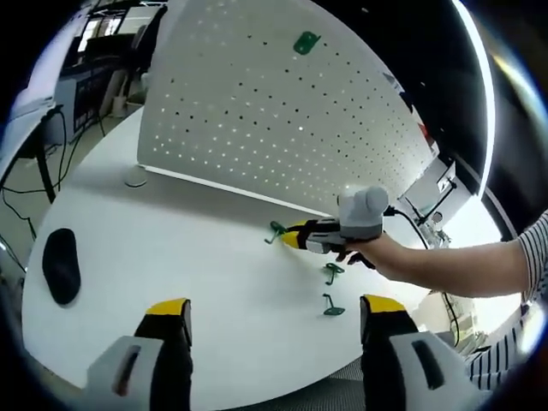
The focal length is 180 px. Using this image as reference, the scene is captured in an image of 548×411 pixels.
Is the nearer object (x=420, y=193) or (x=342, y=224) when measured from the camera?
(x=342, y=224)

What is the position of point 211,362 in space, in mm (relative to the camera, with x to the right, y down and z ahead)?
(-73, 173, 148)

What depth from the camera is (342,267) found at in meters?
0.39

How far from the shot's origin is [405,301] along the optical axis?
1.420ft

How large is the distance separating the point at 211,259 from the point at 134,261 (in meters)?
0.12

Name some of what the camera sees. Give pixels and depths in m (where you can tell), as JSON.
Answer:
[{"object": "counter", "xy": [171, 248], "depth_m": 0.223}, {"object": "black computer mouse", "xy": [62, 265]}, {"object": "white pegboard", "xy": [282, 103], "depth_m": 0.255}]

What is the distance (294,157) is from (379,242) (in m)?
0.22

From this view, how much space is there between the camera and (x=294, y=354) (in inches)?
7.89

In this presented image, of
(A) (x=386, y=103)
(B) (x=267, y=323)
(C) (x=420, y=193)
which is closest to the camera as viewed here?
(B) (x=267, y=323)

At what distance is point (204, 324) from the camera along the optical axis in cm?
17.9

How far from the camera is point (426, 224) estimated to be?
2.53 meters

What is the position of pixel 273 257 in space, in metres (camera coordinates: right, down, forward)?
(-0.002, 0.075, 0.312)

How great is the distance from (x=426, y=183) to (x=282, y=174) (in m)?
5.23

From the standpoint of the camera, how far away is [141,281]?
169 millimetres

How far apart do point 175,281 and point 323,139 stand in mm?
341

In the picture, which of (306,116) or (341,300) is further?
(341,300)

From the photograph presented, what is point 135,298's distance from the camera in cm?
15.1

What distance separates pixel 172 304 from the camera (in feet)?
0.28
